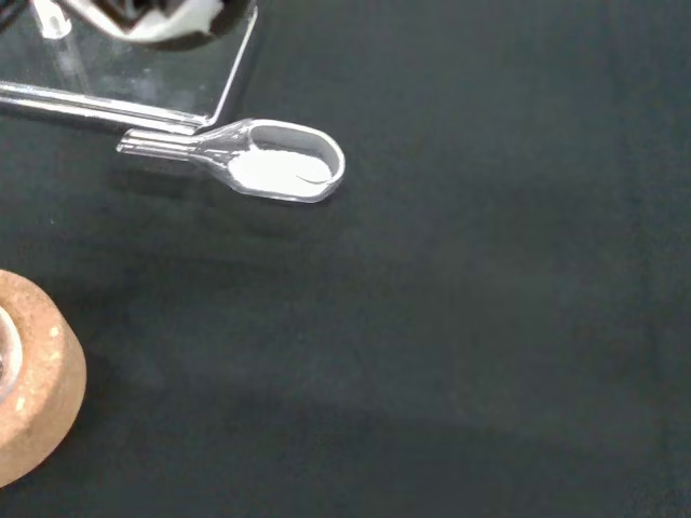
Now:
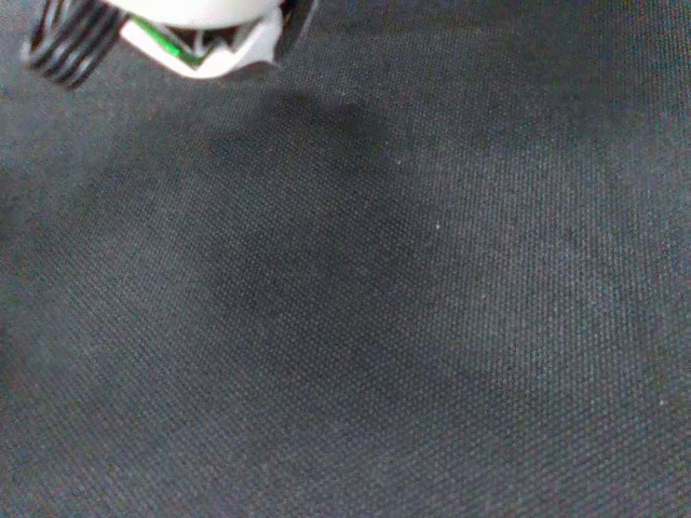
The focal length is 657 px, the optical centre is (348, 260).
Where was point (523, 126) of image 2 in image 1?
[340, 292]
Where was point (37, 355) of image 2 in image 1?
[133, 377]
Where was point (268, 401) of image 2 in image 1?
[233, 400]
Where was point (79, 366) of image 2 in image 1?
[153, 382]
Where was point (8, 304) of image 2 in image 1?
[116, 353]
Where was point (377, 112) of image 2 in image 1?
[281, 278]
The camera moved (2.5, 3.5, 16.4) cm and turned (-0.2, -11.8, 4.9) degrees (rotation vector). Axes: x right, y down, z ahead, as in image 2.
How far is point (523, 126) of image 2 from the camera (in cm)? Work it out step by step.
In image 1: (340, 292)
Lens distortion: small
Without the rotation = (340, 292) rotated by (0.2, 11.8, -4.9) degrees = (480, 285)
Disparity in y = 285 − 126 = 159 px
Pixels from centre = 285 − 260 = 25 px
Depth = (focal length × move down − pixels from centre × move ahead) / disparity = (657 × 3.5 − 25 × 16.4) / 159 = (2299.5 − 410) / 159 = 1889.5 / 159 = 11.9 cm
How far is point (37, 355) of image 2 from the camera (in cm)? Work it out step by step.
In image 1: (133, 377)
Lens distortion: small
Without the rotation = (133, 377) rotated by (0.2, 11.8, -4.9) degrees = (285, 381)
Disparity in x = 285 − 37 = 248 px
Pixels from centre = 285 − 348 = -63 px
Depth = (focal length × move right − pixels from centre × move ahead) / disparity = (657 × 2.5 − (-63) × 16.4) / 248 = (1642.5 − (-1033.2)) / 248 = 2675.7 / 248 = 10.8 cm
